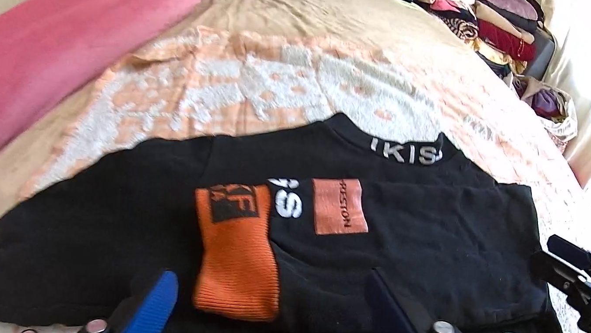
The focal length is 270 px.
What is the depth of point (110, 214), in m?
0.18
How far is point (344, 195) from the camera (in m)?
0.20
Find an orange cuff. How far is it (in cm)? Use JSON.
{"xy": [236, 269], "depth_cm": 15.5}
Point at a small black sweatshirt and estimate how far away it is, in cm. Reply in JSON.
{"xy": [400, 256], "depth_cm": 18.1}
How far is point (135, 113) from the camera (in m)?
0.28
